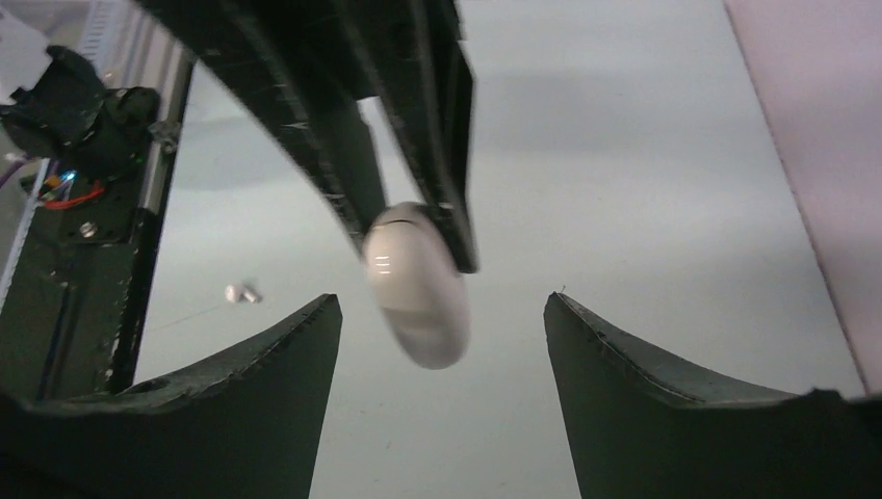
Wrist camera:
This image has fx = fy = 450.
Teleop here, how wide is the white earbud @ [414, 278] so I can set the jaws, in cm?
2.7 cm.
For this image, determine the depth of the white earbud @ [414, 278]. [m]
0.132 m.
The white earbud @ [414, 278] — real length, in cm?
5.2 cm.
